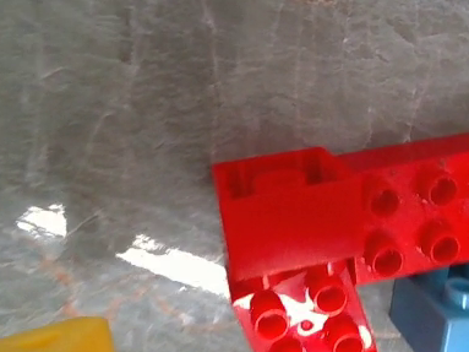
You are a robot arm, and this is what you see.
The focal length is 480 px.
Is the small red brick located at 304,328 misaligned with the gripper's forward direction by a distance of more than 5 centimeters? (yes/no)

No

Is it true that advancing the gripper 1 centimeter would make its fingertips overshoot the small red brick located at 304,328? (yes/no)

No

